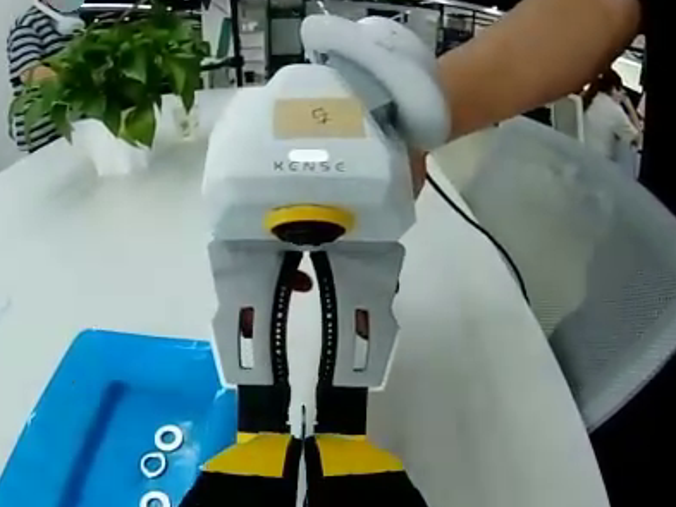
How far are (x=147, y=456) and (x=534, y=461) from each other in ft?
0.86

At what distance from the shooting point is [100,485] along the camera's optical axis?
15.7 centimetres

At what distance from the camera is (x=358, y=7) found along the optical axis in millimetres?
4987

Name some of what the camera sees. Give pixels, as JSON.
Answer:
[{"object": "mesh chair", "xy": [604, 286]}]

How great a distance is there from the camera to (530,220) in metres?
0.41

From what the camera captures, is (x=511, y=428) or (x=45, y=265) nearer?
(x=511, y=428)

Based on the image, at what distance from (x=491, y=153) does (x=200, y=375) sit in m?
0.51

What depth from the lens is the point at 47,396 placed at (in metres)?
0.16

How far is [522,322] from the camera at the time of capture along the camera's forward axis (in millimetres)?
320

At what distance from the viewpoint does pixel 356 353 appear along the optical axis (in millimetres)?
151

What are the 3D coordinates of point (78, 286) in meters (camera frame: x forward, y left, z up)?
(0.324, 0.284, -0.033)

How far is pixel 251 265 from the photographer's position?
0.15 metres

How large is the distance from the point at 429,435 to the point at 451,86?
22.4cm

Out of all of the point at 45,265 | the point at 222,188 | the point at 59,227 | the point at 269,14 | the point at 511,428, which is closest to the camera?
the point at 222,188

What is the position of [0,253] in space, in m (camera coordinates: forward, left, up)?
(0.366, 0.497, 0.008)

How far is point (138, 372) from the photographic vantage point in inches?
8.74

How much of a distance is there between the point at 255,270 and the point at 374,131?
3.22 inches

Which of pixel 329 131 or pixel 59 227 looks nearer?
pixel 329 131
